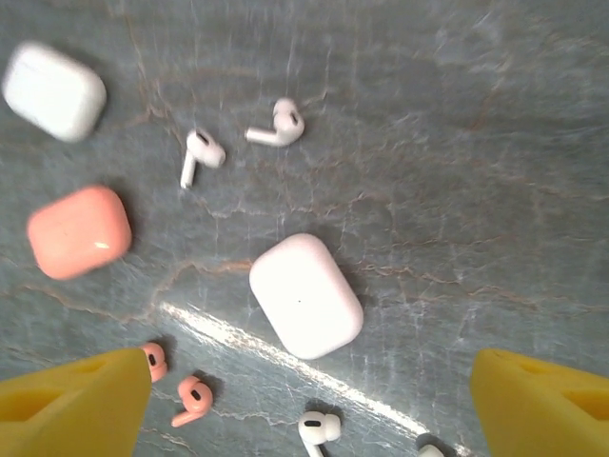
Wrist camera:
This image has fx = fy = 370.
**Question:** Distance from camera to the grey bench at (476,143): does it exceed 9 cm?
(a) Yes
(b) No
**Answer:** (a)

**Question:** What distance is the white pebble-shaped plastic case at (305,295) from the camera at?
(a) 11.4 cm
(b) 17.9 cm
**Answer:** (b)

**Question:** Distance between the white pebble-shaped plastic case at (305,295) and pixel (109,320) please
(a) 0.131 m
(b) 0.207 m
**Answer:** (a)

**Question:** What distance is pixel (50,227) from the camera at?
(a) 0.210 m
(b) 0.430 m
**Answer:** (a)

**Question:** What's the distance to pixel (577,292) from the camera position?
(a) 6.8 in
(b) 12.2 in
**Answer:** (a)

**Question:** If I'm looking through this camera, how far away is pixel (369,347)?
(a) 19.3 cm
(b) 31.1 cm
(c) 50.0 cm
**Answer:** (a)

